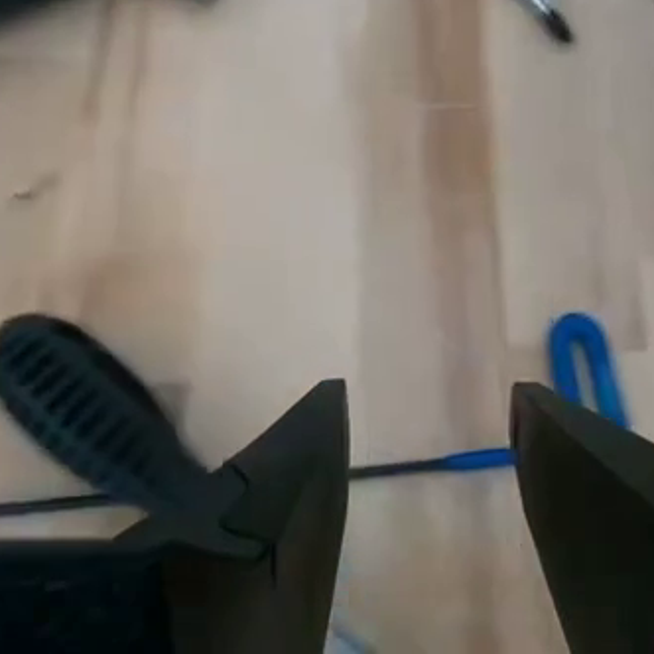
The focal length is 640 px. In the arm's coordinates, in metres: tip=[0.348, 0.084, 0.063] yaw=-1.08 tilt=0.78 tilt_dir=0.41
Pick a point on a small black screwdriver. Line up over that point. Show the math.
Small black screwdriver: at (81, 408)
Spot straight below the gripper: (390, 472)
Error right in the picture ≈ -0.074 m
Error up in the picture ≈ 0.009 m
Picture right, in the arm's axes = (cos(yaw), sin(yaw)) = (cos(-1.08), sin(-1.08)) = (0.471, -0.882)
Picture up, in the arm's axes = (-sin(yaw), cos(yaw)) = (0.882, 0.471)
Move = error right × picture right + error up × picture up = -0.074 × (0.471, -0.882) + 0.009 × (0.882, 0.471) = (-0.027, 0.070) m
Target = tip + move = (0.348, 0.084) + (-0.027, 0.070) = (0.321, 0.154) m
Length of the move = √((-0.027)² + 0.070²) = 0.075 m
Lined up before moving (within 0.02 m)? 0.075 ≥ 0.02, so no
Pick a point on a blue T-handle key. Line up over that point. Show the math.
Blue T-handle key: at (582, 371)
Spot straight below the gripper: (390, 472)
Error right in the picture ≈ 0.057 m
Error up in the picture ≈ 0.030 m
Picture right, in the arm's axes = (cos(yaw), sin(yaw)) = (cos(-1.08), sin(-1.08)) = (0.471, -0.882)
Picture up, in the arm's axes = (-sin(yaw), cos(yaw)) = (0.882, 0.471)
Move = error right × picture right + error up × picture up = 0.057 × (0.471, -0.882) + 0.030 × (0.882, 0.471) = (0.053, -0.036) m
Target = tip + move = (0.348, 0.084) + (0.053, -0.036) = (0.401, 0.048) m
Length of the move = √(0.053² + (-0.036)²) = 0.064 m
Lined up before moving (within 0.02 m)? 0.064 ≥ 0.02, so no
